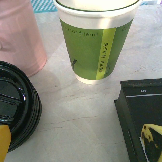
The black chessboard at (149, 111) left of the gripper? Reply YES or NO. NO
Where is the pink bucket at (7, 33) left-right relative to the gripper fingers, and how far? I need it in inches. 3.1 inches to the left
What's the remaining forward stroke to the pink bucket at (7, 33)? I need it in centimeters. 9.5 centimeters
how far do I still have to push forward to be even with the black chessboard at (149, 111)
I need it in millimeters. 31 millimeters
